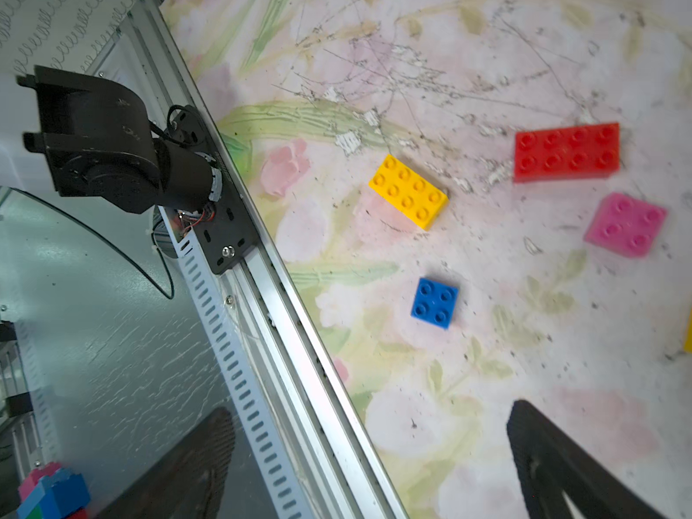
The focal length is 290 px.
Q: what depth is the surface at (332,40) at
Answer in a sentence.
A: Relative to the camera, the surface at (332,40) sits at a depth of 0.302 m.
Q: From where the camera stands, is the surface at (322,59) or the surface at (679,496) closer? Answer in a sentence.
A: In the comparison between the surface at (322,59) and the surface at (679,496), the closer to the camera is the surface at (679,496).
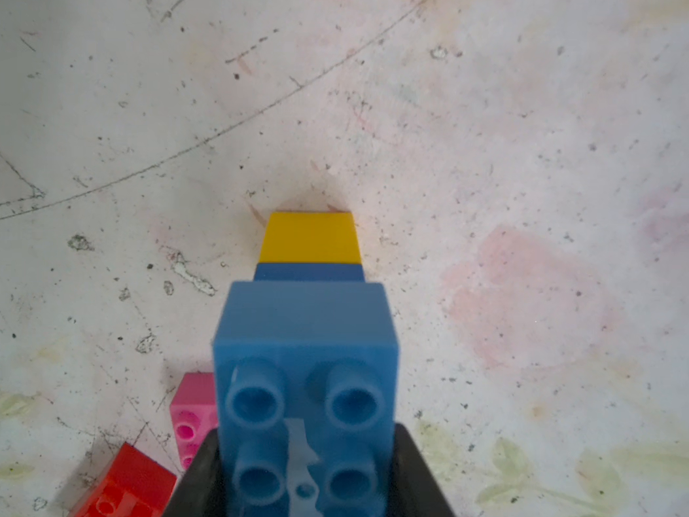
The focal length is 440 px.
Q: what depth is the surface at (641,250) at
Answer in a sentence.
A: Relative to the camera, the surface at (641,250) sits at a depth of 0.173 m.
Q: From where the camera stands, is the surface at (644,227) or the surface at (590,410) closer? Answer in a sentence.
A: In the comparison between the surface at (644,227) and the surface at (590,410), the closer to the camera is the surface at (644,227).
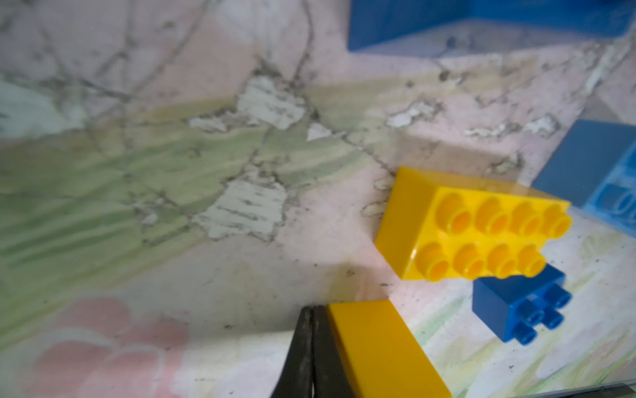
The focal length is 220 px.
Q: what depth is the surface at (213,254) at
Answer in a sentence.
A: Relative to the camera, the surface at (213,254) sits at a depth of 0.073 m.
